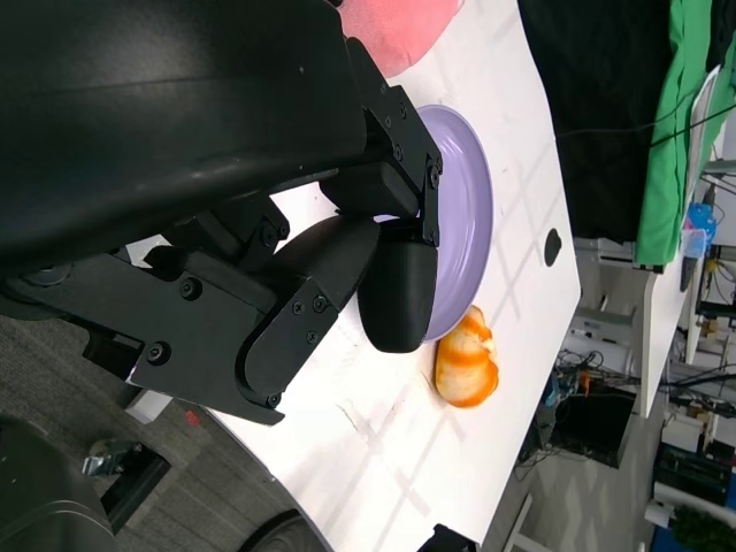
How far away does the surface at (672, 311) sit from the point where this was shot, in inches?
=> Approximately 55.4 in
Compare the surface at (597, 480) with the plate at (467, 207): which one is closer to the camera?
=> The plate at (467, 207)
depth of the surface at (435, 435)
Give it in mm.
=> Approximately 506 mm
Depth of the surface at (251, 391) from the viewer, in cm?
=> Approximately 9.7 cm
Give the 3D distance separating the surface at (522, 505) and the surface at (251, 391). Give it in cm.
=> Approximately 317.5 cm
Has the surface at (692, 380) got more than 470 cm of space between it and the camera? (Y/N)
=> N
